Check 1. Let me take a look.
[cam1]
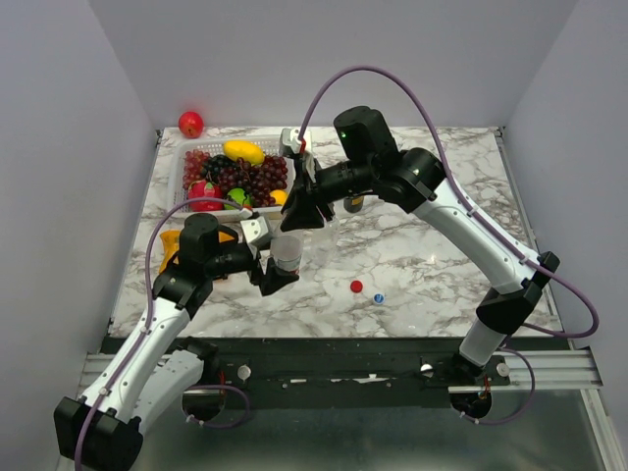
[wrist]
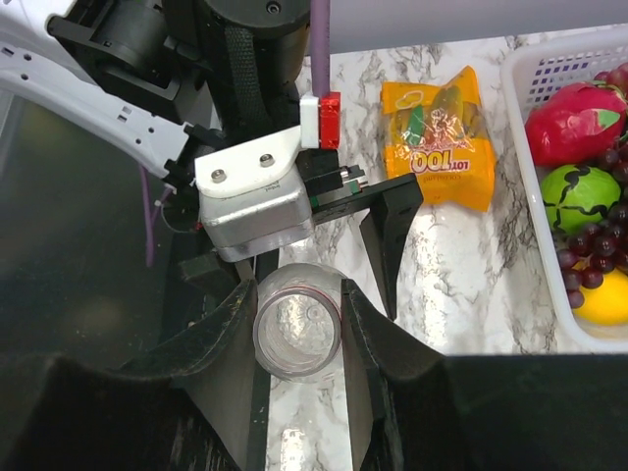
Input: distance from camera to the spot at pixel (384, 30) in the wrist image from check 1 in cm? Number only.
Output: 61.2
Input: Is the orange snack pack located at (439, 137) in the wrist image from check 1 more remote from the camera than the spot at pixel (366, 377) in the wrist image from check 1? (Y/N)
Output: Y.
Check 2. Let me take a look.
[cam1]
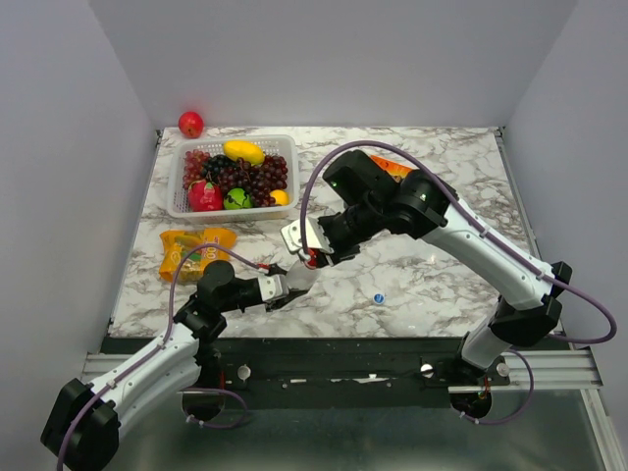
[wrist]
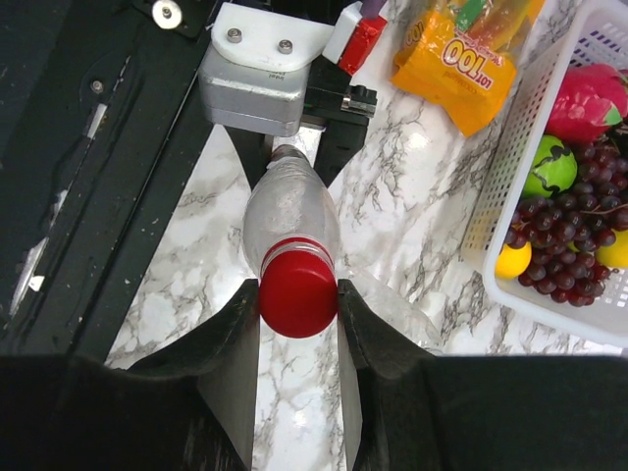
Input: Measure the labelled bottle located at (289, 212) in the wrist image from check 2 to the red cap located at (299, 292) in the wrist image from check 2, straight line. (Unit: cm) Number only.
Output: 6.1
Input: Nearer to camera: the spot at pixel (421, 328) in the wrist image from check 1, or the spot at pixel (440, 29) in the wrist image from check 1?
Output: spot at pixel (421, 328) in the wrist image from check 1
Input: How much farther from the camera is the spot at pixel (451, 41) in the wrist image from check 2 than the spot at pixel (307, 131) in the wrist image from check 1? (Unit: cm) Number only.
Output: 25.7
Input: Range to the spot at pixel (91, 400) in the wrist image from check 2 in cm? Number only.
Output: 3.7
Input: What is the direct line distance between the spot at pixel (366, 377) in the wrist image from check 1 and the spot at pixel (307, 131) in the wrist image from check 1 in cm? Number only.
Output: 9.9
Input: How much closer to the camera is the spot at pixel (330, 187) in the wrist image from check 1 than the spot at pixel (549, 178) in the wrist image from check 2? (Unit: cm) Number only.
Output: 27.5
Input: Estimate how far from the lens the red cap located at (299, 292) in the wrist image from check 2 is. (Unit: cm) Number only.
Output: 13.9
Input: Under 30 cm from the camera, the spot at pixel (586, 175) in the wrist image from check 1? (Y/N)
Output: N.
